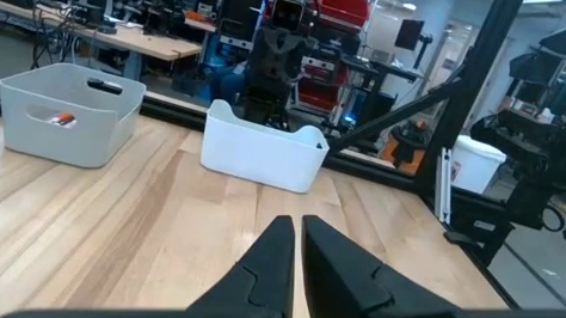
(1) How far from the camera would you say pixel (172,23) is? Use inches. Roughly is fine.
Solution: Roughly 124 inches
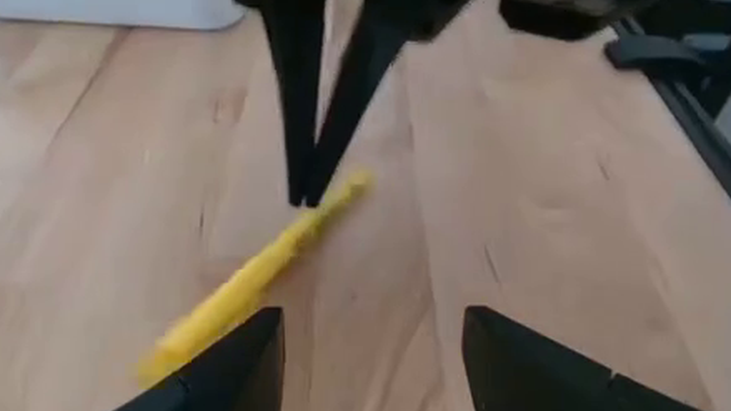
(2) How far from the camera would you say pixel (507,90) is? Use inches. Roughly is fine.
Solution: Roughly 13 inches
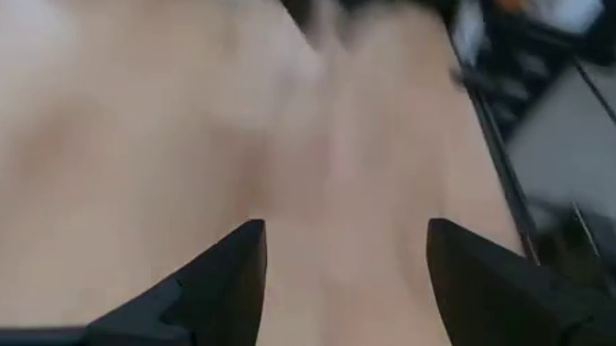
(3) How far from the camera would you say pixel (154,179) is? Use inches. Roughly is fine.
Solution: Roughly 11 inches
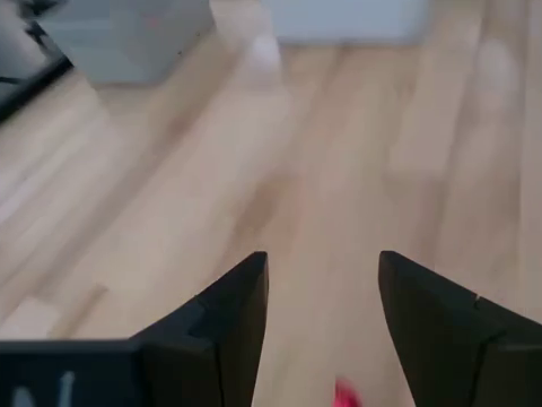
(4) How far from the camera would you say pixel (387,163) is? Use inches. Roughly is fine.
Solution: Roughly 12 inches
